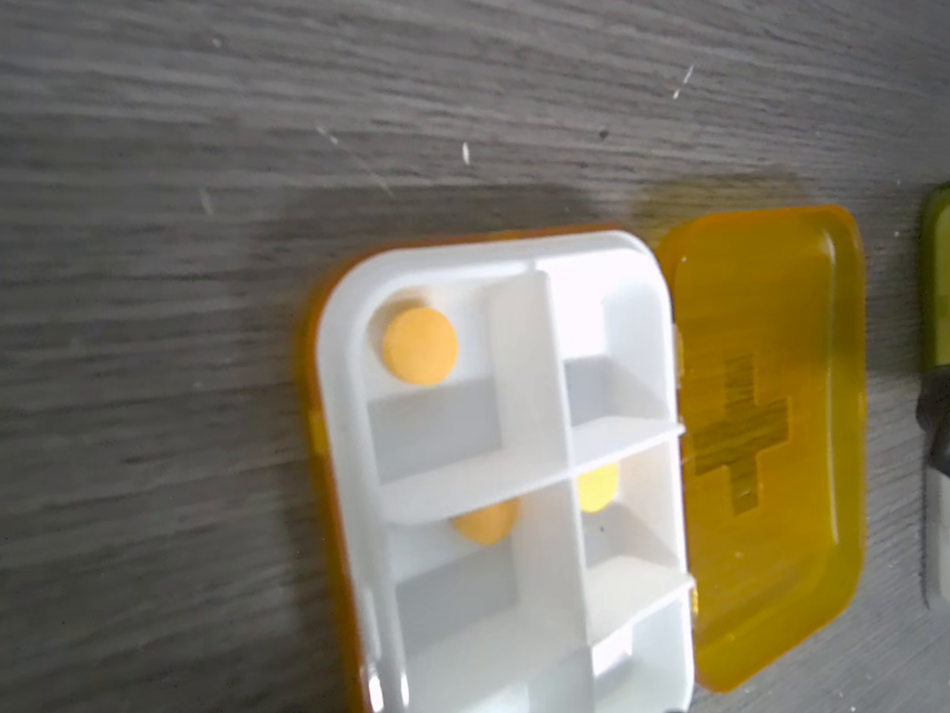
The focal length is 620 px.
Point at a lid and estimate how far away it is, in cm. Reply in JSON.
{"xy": [761, 272], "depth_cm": 14.1}
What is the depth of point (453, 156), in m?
0.10
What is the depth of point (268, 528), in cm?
9.1
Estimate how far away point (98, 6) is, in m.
0.07
